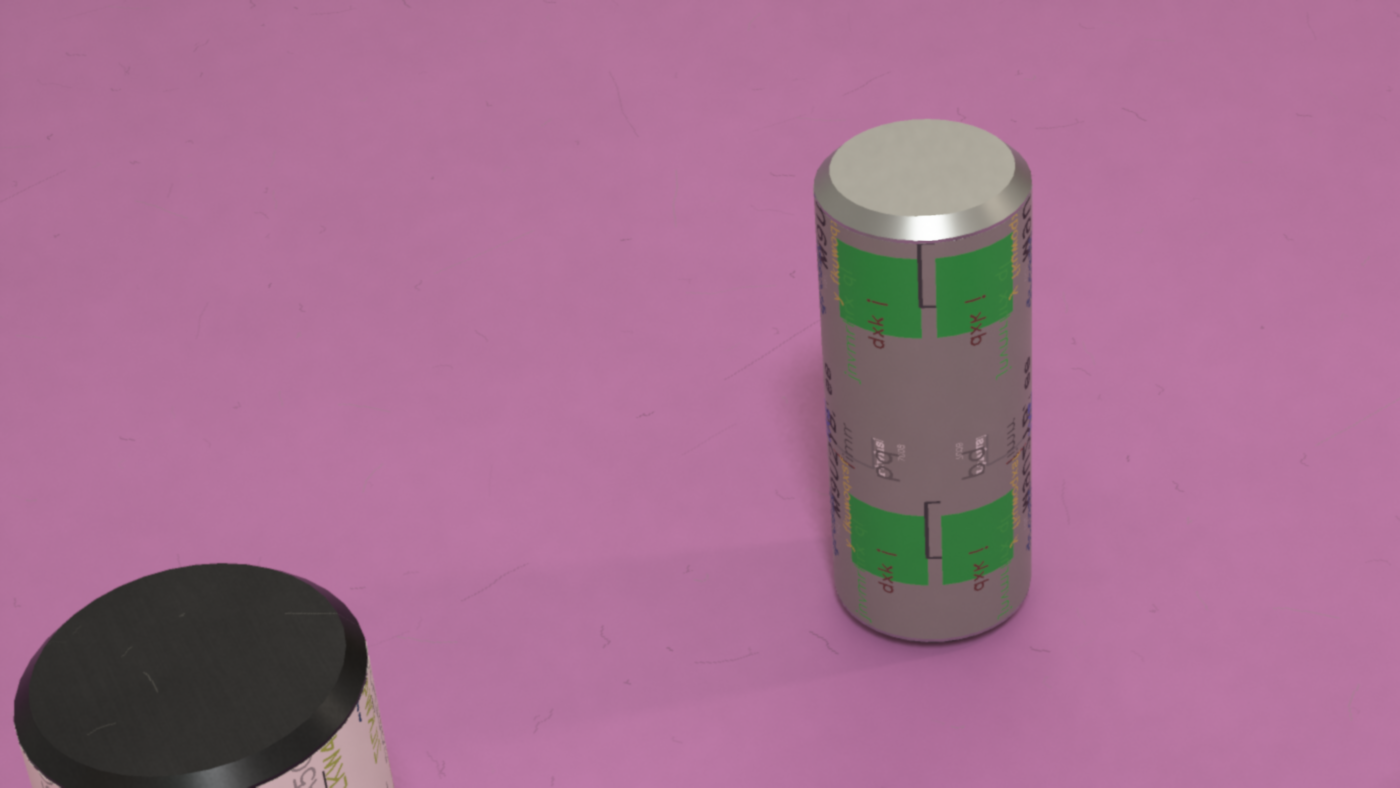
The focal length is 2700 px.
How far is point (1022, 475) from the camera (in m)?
0.695
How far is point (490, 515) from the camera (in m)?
0.773
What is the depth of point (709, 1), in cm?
101.4
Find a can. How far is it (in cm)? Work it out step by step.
Pixel: (927, 376)
Opposite edges: (923, 119), (923, 642)
Size in the image = 642 - 119 = 523 px
Actual size ≈ 13.9 cm
Distance = focal length * actual size / size in the image = 2700 * 13.9 / 523 = 71.8 cm
